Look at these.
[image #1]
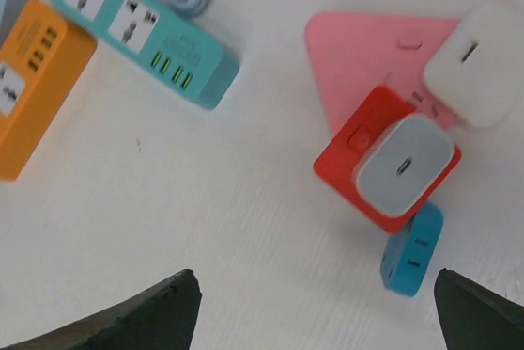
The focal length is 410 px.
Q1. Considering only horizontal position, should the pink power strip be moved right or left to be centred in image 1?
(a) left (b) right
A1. (a) left

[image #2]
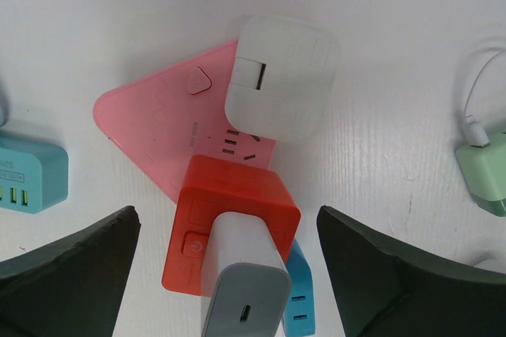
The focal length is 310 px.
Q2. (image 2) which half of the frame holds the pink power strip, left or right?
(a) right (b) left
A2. (b) left

